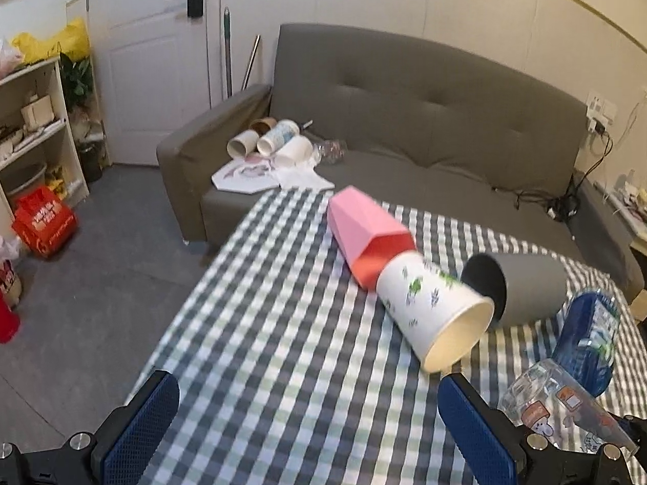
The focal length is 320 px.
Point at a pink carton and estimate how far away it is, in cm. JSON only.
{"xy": [371, 238], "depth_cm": 25.4}
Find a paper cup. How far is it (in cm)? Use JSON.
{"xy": [442, 317], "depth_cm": 19.5}
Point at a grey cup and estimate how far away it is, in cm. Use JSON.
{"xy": [525, 287], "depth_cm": 21.9}
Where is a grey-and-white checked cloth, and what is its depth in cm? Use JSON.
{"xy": [306, 450], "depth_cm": 18.7}
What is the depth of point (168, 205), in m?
1.270
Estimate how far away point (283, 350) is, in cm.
24.2
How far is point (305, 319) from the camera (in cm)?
26.4
